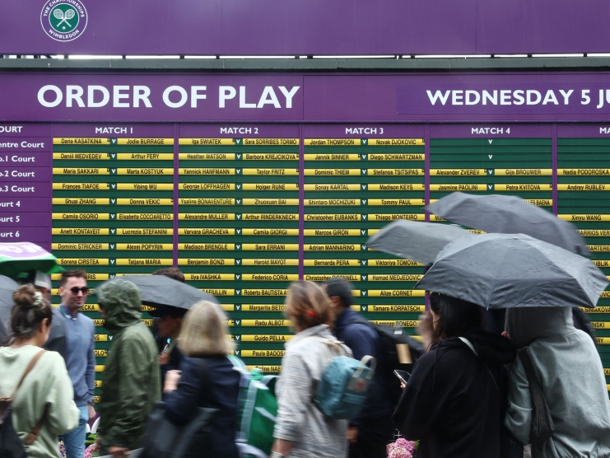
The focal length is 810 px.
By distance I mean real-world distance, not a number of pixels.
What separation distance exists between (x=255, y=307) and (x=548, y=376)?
18.7ft

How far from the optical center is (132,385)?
544 cm

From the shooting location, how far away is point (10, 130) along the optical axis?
9796mm

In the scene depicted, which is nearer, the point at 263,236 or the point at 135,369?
the point at 135,369

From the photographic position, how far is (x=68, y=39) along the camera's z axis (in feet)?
32.4

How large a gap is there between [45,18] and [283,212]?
373 cm

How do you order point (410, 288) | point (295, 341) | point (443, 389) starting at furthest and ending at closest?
point (410, 288), point (295, 341), point (443, 389)

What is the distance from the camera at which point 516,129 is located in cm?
964

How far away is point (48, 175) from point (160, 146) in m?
1.39

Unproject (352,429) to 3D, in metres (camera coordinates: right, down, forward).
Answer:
(0.31, 1.29, 5.19)

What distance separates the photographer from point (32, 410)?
456cm

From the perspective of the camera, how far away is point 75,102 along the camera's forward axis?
9.84m

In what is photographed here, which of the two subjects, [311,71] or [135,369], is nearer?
[135,369]

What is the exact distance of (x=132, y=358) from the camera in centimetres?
547

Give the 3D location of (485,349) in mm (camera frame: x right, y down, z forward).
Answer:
(913, 611, 4060)

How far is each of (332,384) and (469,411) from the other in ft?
2.71

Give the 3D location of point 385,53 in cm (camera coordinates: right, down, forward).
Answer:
(98, -213, 978)

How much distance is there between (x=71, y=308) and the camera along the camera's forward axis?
7036 mm

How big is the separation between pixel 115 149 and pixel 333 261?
2965 millimetres

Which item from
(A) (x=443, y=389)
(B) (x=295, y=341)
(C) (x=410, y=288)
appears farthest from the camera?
(C) (x=410, y=288)

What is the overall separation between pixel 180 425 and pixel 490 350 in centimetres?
165

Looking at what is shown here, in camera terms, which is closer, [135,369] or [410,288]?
[135,369]

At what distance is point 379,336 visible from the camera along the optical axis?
215 inches
